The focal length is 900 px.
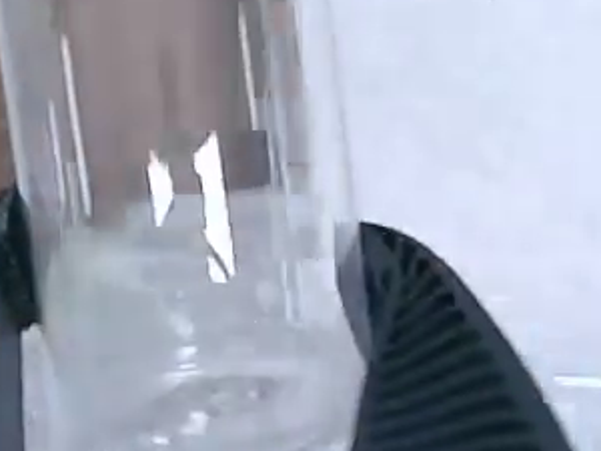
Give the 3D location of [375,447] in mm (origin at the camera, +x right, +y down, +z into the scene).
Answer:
(8, 23, 99)

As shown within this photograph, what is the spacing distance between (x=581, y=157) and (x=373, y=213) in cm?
6.5

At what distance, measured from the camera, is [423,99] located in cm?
29.2

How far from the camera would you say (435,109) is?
0.957ft

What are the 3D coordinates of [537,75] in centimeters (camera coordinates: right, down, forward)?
(7.3, -4.7, 28.6)

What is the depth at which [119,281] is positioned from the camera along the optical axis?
132 mm

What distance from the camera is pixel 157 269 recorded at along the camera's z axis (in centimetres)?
13.3

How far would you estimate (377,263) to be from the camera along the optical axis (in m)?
0.128

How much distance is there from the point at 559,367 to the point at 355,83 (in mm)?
107

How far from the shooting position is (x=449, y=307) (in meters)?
0.119

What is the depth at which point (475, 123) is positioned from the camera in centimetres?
29.0

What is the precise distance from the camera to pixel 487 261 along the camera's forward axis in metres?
0.291

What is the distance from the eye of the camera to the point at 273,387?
134 millimetres

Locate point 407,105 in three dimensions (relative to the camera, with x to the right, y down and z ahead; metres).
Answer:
(0.034, -0.039, 0.293)
